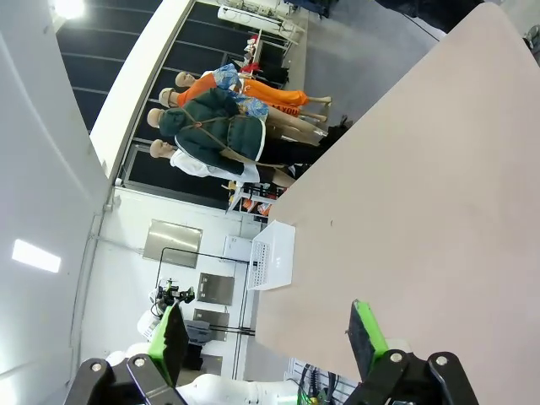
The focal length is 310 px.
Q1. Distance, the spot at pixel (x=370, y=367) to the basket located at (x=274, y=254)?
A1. I'd say 39.2in.

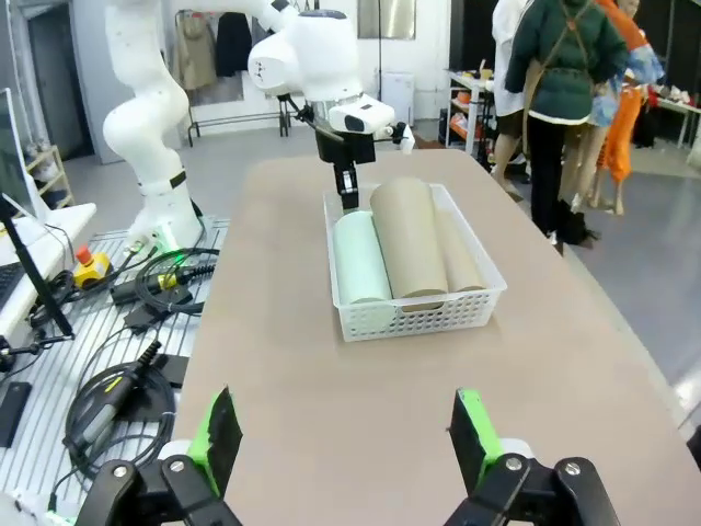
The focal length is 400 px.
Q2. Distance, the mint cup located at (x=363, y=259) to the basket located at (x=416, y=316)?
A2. I'd say 3.8in.

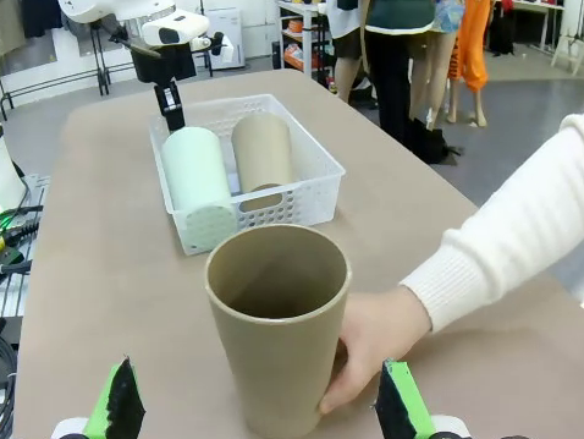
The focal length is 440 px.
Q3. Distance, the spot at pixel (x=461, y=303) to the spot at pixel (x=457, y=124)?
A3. I'd say 113.1in.

